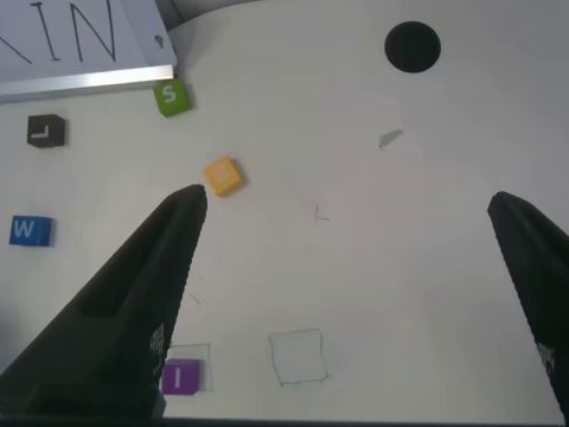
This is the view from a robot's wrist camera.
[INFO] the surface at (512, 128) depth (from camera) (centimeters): 37.2
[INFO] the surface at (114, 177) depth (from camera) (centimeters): 41.3
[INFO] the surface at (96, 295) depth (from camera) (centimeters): 9.0
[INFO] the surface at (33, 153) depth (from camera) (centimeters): 42.8
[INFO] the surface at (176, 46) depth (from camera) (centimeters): 42.6
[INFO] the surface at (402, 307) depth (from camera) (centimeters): 36.0
